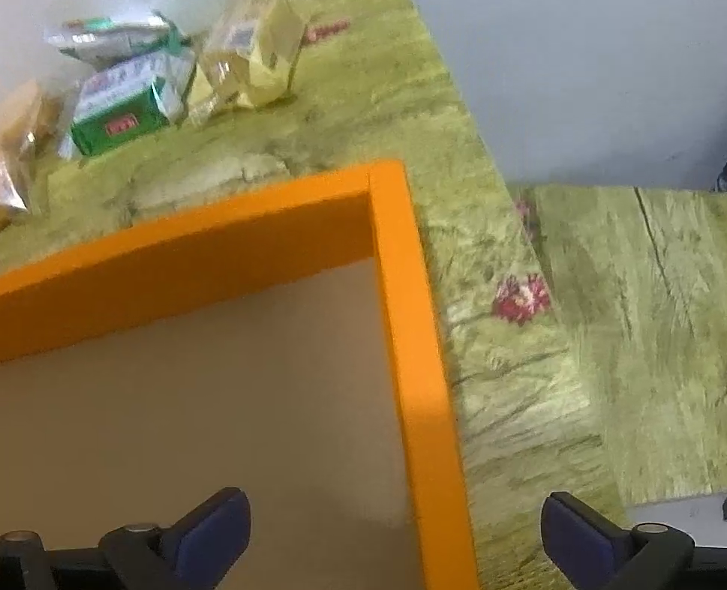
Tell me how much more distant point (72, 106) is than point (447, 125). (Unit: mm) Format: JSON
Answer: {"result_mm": 97}
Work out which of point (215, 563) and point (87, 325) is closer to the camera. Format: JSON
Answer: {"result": "point (215, 563)"}
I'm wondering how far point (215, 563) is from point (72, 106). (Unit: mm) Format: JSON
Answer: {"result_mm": 433}
